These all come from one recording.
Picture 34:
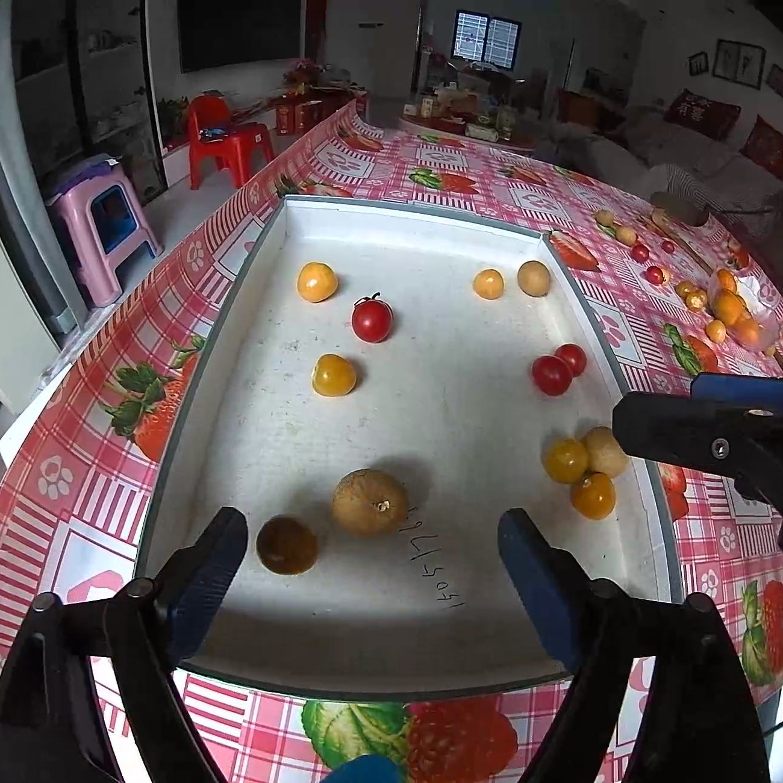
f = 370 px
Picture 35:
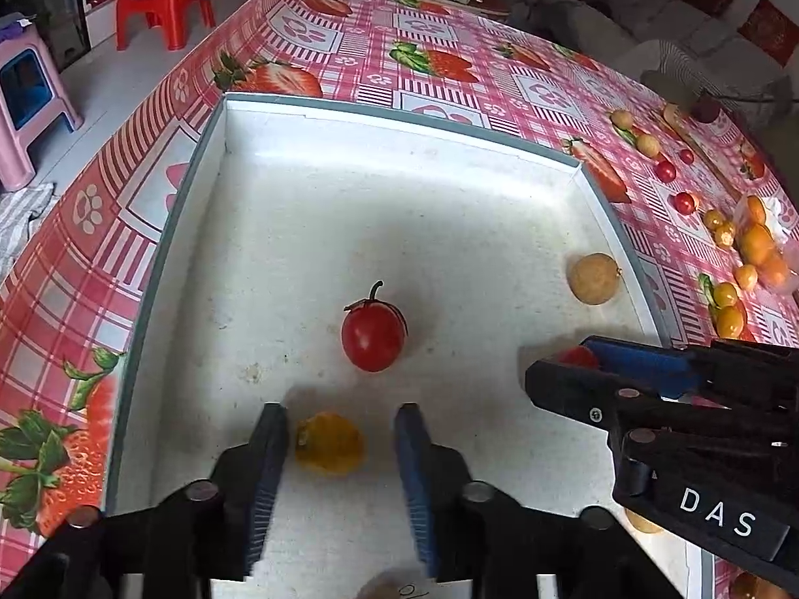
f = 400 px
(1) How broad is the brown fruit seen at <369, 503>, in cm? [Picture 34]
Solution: 2.8 centimeters.
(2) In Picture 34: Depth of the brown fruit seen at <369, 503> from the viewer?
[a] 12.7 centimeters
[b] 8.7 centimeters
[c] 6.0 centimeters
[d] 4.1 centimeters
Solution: a
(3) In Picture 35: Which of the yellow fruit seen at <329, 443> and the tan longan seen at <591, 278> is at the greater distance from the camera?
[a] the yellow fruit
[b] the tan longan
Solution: b
